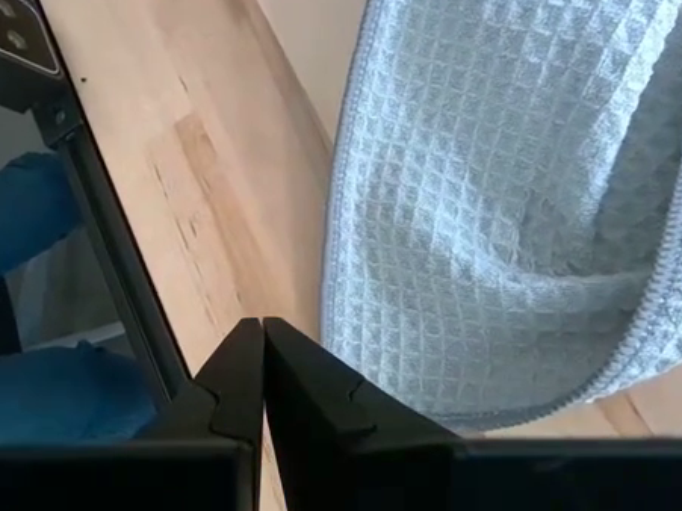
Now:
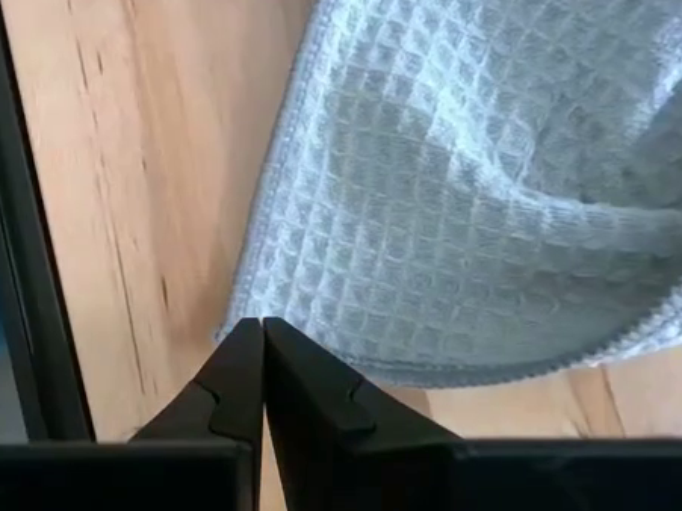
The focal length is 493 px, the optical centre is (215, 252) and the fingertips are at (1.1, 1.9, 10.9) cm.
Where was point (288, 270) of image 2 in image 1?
[355, 355]
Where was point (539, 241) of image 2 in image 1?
[529, 312]
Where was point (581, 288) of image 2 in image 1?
[578, 339]
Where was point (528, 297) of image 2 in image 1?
[541, 350]
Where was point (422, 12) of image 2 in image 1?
[412, 152]
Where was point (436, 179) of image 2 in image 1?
[444, 278]
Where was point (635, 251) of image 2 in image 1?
[606, 309]
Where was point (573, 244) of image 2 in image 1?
[557, 310]
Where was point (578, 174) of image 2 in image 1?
[560, 248]
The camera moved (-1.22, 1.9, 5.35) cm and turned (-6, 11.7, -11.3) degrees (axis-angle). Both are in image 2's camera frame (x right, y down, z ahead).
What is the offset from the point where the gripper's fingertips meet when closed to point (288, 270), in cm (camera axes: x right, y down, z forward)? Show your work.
Match in image 1: (355, 355)
Lens distortion: small
Corrected for the turn = (355, 355) rotated by (6, -11.7, 11.3) degrees = (233, 314)
Disparity in x = 233 - 288 = -55 px
Pixels from centre = 233 - 215 = 18 px
Depth = (focal length * move right - pixels from centre * move ahead) / disparity = (493 * (-1.22) - 18 * 5.35) / (-55) = (-601.46 - 96.3) / (-55) = -697.76 / (-55) = 12.7 cm
Right of the camera = (x - centre x) * depth / focal length = (288 - 215) * 12.7 / 493 = 1.9 cm
Down from the camera = (y - centre y) * depth / focal length = (270 - 252) * 12.7 / 493 = 0.5 cm
From the fingertips = (right, down, depth) - fingertips = (1.9, 0.5, 12.7) - (1.1, 1.9, 10.9) = (0.8, -1.4, 1.8) cm
Between the fingers? no
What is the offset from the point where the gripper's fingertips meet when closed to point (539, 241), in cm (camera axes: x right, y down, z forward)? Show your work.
Match in image 1: (529, 312)
Lens distortion: small
Corrected for the turn = (529, 312) rotated by (6, -11.7, 11.3) degrees = (389, 302)
Disparity in x = 389 - 539 = -150 px
Pixels from centre = 389 - 215 = 174 px
Depth = (focal length * move right - pixels from centre * move ahead) / disparity = (493 * (-1.22) - 174 * 5.35) / (-150) = (-601.46 - 930.9) / (-150) = -1532.36 / (-150) = 10.2 cm
Right of the camera = (x - centre x) * depth / focal length = (539 - 215) * 10.2 / 493 = 6.7 cm
Down from the camera = (y - centre y) * depth / focal length = (241 - 252) * 10.2 / 493 = -0.2 cm
From the fingertips = (right, down, depth) - fingertips = (6.7, -0.2, 10.2) - (1.1, 1.9, 10.9) = (5.6, -2.1, -0.7) cm
Between the fingers? no
